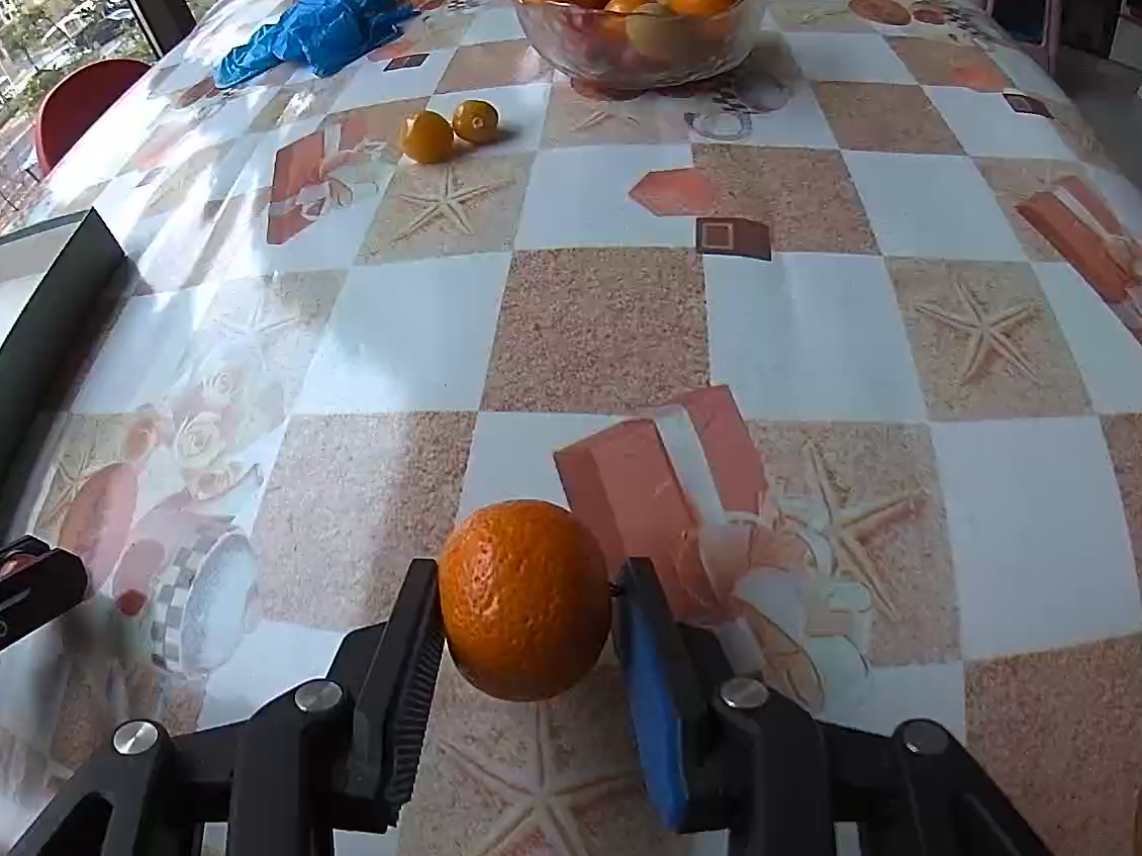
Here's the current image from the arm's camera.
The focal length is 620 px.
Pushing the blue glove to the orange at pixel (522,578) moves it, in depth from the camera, closer
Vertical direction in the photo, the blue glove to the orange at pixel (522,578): down.
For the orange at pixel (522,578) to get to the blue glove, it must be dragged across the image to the left.
